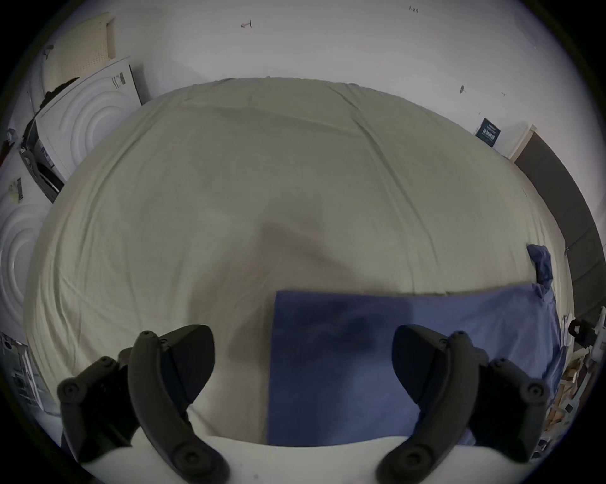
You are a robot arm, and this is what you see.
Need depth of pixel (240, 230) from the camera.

12.5 cm.

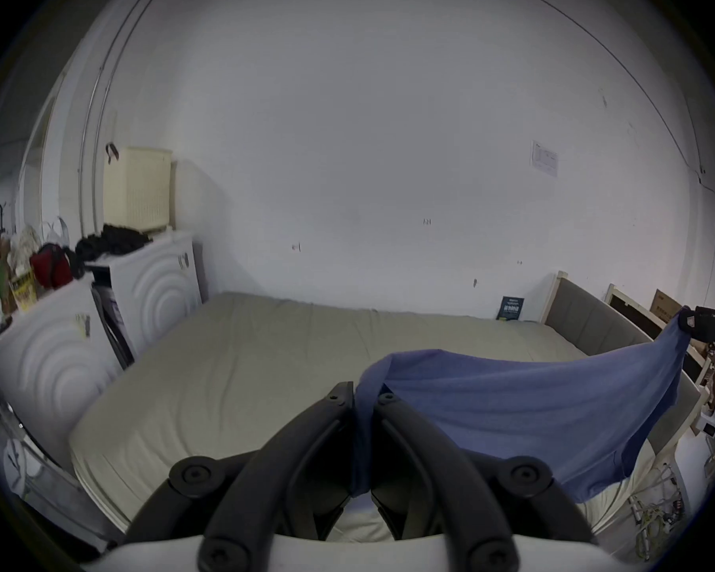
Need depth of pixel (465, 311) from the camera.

114.1 cm.

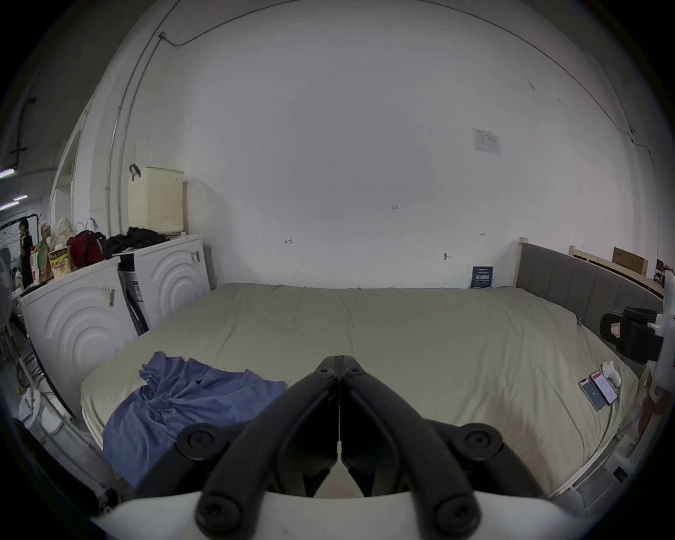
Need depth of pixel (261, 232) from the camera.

120.0 cm.

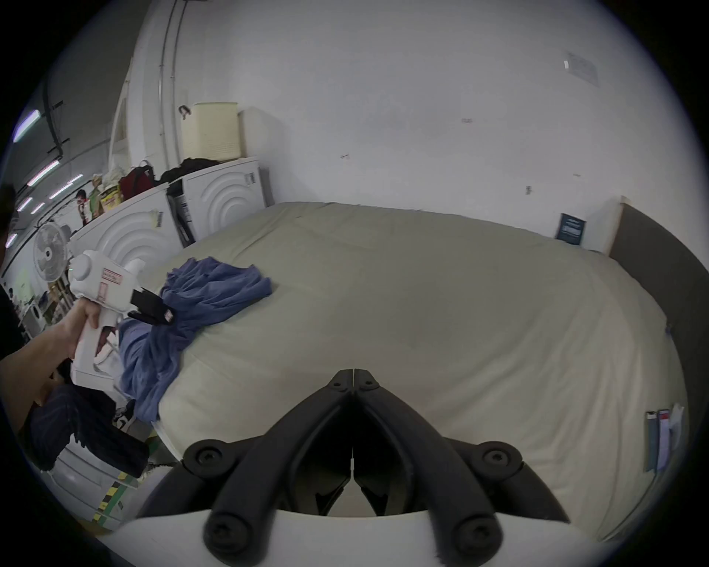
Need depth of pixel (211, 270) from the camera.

53.7 cm.

